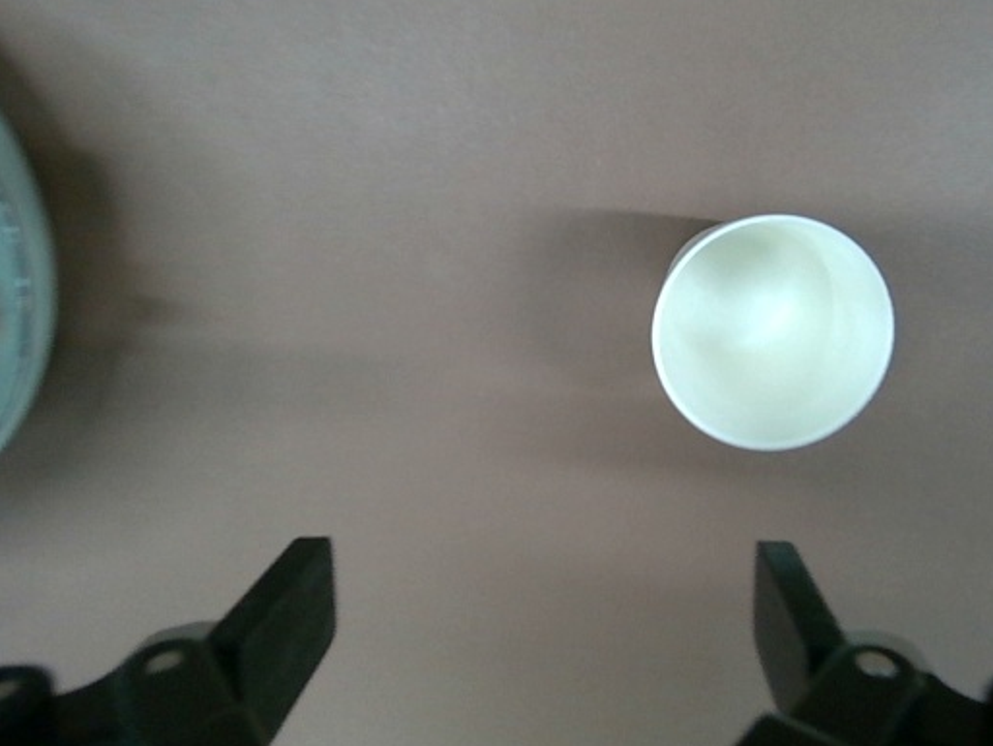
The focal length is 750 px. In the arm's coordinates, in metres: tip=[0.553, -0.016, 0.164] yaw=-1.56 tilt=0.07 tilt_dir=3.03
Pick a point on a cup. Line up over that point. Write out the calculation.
Cup: pixel (775, 312)
Where the gripper would land: (570, 385)
Offset right in the picture ≈ 0.088 m
Offset up in the picture ≈ 0.032 m
Picture right, in the arm's axes = (cos(yaw), sin(yaw)) = (cos(-1.56), sin(-1.56)) = (0.011, -1.000)
Picture up, in the arm's axes = (-sin(yaw), cos(yaw)) = (1.000, 0.011)
Move = offset right * picture right + offset up * picture up = 0.088 * (0.011, -1.000) + 0.032 * (1.000, 0.011) = (0.033, -0.088) m
Target = tip + move = (0.553, -0.016) + (0.033, -0.088) = (0.586, -0.104) m
Length of the move = sqrt(0.033^2 + (-0.088)^2) = 0.094 m
Already lined up (within 0.02 m)? 0.094 >= 0.02, so no
